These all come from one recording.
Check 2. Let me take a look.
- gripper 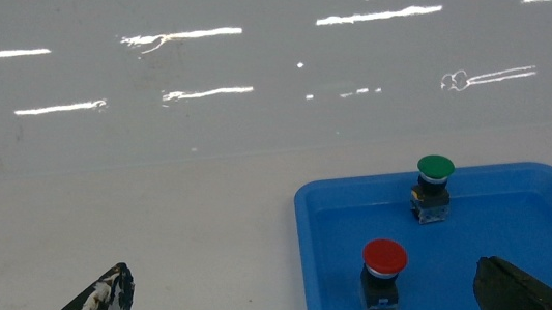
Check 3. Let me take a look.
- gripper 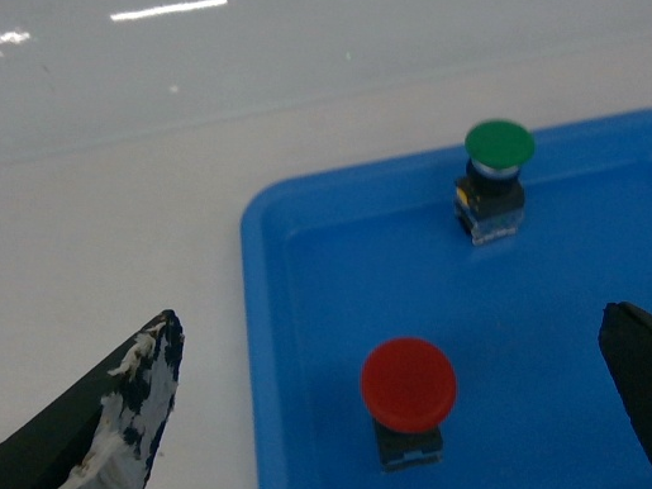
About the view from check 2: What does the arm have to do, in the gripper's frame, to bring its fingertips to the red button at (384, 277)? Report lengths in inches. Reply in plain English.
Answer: To get to the red button at (384, 277): 3.6 inches right, 7.2 inches down and 7.5 inches forward.
